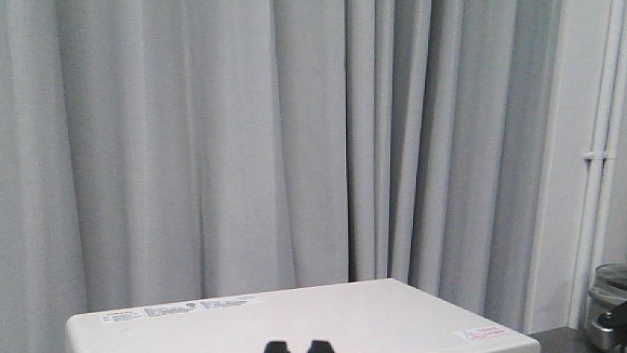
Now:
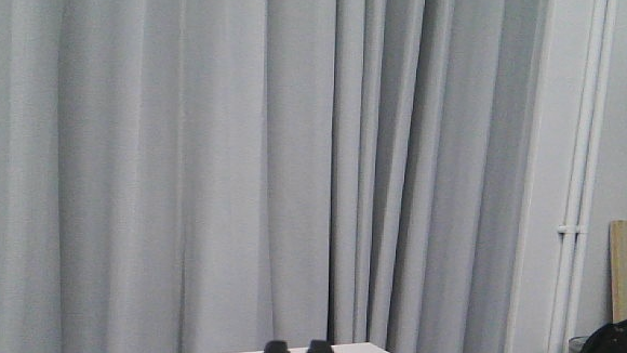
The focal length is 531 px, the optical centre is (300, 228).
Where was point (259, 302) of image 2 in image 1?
[279, 243]
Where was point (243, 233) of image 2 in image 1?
[259, 173]
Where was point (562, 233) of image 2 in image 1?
[589, 159]
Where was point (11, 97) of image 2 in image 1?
[10, 42]
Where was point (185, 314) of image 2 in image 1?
[205, 258]
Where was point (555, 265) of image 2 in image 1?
[581, 192]
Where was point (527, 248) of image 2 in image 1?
[552, 176]
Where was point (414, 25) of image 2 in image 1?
out of view
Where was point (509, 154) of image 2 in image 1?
[534, 77]
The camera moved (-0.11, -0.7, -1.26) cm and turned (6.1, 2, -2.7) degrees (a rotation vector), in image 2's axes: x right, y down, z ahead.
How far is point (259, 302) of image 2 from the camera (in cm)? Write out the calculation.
Match in image 1: (279, 243)
Lens distortion: small
Without the rotation = (279, 243) rotated by (-6.1, -2, 2.7) degrees = (258, 299)
Disparity in y = 299 - 302 = -3 px, too small to triangulate
Estimated depth ≈ 73.8 cm
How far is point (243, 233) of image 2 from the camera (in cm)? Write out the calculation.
Match in image 1: (259, 173)
Lens distortion: small
Without the rotation = (259, 173) rotated by (-6.1, -2, 2.7) degrees = (242, 227)
Disparity in y = 227 - 233 = -6 px, too small to triangulate
Estimated depth ≈ 71.6 cm
